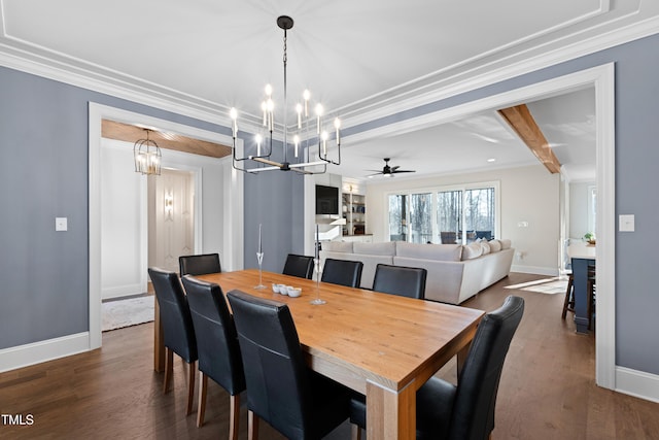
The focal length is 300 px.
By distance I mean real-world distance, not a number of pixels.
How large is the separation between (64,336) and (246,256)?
1.92 meters

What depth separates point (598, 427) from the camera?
1772 millimetres

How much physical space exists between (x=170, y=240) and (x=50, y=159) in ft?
12.3

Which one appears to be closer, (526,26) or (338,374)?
(338,374)

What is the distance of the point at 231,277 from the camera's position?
2.72 metres

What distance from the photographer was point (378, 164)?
7.26 m

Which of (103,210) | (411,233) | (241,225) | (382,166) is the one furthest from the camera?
(411,233)

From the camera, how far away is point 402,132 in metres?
3.43

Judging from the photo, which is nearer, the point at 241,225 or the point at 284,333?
the point at 284,333

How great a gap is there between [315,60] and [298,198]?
229 centimetres

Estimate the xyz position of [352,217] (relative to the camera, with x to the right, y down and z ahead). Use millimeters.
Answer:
(736, -65, 9617)

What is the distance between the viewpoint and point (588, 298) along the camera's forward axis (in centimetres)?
326

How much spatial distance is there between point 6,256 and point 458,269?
4750 millimetres

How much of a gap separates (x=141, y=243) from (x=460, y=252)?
5.13 m

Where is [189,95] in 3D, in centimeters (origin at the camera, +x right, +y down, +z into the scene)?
(-148, -133, 322)

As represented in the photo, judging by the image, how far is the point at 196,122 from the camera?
3609 mm

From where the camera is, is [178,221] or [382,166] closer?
[178,221]

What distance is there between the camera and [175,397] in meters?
2.08

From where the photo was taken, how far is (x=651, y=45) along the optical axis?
2.09 m

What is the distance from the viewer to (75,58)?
8.30 ft

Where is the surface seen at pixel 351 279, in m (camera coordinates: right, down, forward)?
(0.19, 0.50, 2.54)

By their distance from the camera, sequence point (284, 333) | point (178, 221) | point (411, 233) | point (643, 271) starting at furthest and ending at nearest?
point (411, 233) > point (178, 221) > point (643, 271) > point (284, 333)

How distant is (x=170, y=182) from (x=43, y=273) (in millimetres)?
3824
